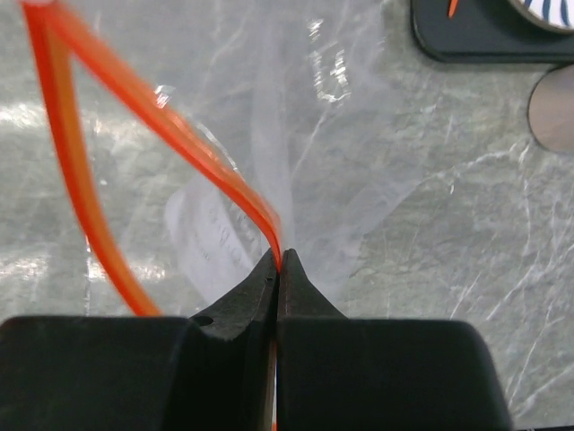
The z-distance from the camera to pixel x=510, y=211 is 38 cm.
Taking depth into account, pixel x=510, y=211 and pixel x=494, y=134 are 9 cm apart.
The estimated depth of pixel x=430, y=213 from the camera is 36 cm.
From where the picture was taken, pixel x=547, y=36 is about 36 cm away.
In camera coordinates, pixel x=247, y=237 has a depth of 32 cm.
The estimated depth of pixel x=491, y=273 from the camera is 38 cm.
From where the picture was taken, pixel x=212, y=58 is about 30 cm away.
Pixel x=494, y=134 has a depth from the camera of 36 cm.
